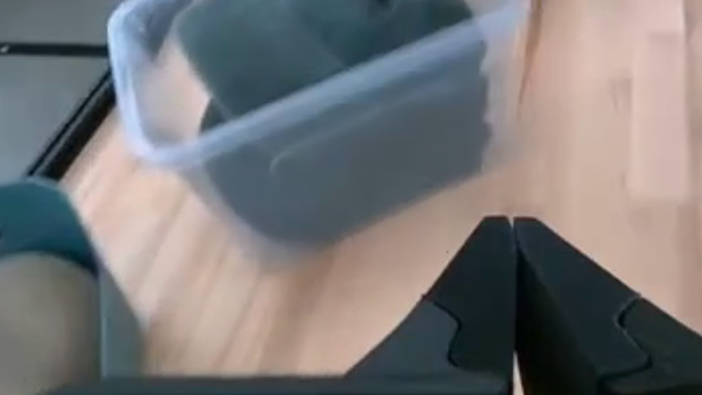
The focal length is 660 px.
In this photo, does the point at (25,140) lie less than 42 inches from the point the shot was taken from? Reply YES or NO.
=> NO
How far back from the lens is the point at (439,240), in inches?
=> 18.4 inches
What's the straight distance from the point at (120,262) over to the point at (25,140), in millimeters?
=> 2000 millimeters
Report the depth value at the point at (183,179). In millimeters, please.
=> 400 millimeters
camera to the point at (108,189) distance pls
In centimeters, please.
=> 59.2 centimeters
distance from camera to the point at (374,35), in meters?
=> 0.403 meters
